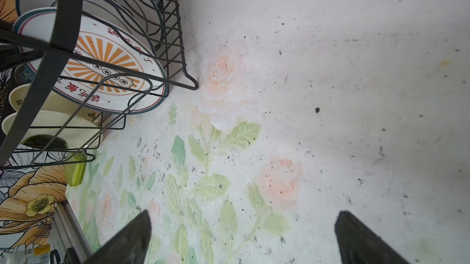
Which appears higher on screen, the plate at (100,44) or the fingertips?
the plate at (100,44)
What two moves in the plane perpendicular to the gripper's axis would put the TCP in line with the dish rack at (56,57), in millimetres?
148 left / 57 up
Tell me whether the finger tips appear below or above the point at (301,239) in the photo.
above
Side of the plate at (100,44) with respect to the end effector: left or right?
left
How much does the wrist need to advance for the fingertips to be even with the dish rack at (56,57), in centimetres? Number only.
9.6
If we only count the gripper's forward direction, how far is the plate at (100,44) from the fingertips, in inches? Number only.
6.9
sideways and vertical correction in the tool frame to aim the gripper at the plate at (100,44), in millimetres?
165 left / 56 up
